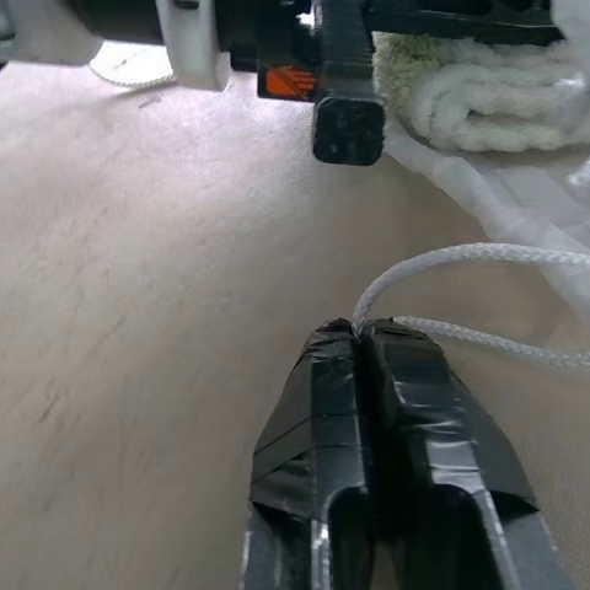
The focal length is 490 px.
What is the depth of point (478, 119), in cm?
12.2
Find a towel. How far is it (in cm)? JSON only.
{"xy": [487, 92], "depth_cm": 11.7}
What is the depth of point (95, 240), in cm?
13.7
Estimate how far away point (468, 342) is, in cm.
9.3
